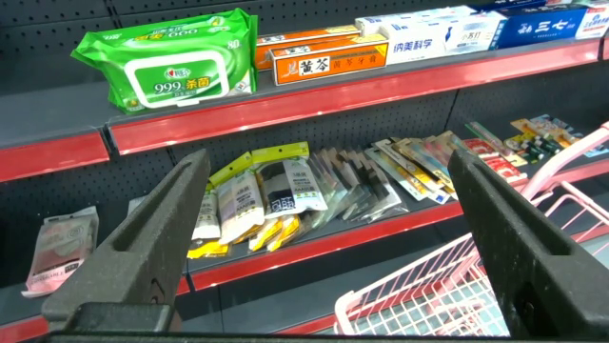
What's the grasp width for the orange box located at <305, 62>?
4.8 cm
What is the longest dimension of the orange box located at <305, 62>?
17.6 cm
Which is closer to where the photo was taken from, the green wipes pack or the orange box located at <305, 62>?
The green wipes pack
